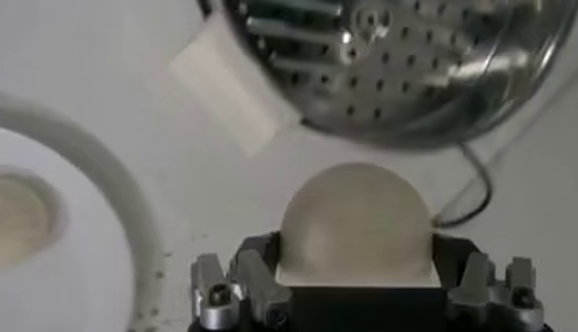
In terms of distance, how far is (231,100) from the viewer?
28.9 cm

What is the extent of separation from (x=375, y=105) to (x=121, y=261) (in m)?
0.29

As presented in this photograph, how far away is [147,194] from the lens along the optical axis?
19.13 inches

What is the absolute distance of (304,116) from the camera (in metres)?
0.31

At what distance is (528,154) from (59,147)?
548mm

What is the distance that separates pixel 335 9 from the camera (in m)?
0.35

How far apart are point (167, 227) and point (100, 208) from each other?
72 mm

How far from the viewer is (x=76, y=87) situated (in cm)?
44.9

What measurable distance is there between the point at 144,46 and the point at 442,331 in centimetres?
40.5

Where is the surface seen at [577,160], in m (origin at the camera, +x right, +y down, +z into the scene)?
(0.395, -0.007, 0.590)

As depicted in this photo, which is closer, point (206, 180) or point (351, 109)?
point (351, 109)

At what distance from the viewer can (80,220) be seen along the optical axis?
457mm

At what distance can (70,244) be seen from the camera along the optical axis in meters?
0.47

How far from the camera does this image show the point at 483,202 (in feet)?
1.89

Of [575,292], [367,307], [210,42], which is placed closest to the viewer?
[367,307]

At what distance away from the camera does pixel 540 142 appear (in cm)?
58.0

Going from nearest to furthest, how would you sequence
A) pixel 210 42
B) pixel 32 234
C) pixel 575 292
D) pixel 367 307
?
pixel 367 307 → pixel 210 42 → pixel 32 234 → pixel 575 292

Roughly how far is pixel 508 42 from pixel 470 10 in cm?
4.3

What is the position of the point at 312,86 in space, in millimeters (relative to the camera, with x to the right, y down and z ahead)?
(19, -63, 356)

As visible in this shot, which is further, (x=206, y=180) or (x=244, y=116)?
(x=206, y=180)

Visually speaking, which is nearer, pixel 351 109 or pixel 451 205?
pixel 351 109

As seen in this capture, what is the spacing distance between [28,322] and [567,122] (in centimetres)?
66.5

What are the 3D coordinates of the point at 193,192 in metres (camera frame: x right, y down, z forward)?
(-0.099, 0.027, 0.499)
